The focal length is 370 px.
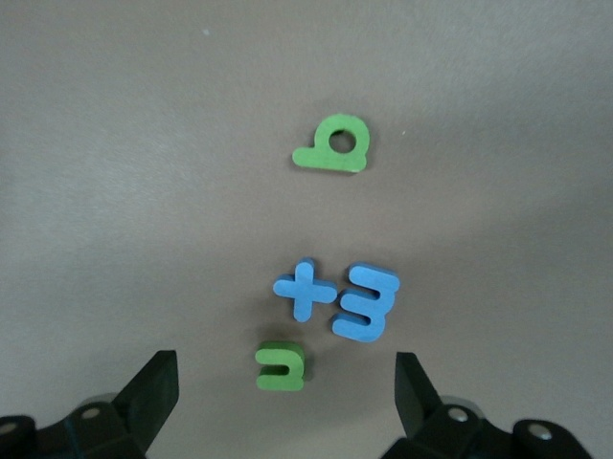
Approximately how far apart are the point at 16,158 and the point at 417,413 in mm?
207

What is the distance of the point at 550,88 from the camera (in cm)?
15.8

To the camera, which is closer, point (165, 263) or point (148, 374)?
point (148, 374)

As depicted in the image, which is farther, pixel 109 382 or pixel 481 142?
pixel 109 382

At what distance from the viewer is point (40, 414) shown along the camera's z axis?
20.5cm

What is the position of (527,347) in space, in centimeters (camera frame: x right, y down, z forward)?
(10.7, 5.6, 18.2)

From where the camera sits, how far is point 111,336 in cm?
19.3

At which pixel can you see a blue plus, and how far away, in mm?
(305, 290), 174 mm

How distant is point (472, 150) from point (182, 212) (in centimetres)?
13.7

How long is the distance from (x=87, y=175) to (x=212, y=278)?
7.7 cm

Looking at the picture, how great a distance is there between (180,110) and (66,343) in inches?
5.40

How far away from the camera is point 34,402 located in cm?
20.4

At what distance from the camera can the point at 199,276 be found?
184 mm

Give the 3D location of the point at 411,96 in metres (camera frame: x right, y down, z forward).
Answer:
(0.045, -0.060, 0.162)

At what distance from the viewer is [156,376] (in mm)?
130

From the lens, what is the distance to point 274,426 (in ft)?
0.652

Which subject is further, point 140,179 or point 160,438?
point 160,438

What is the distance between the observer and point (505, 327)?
180mm
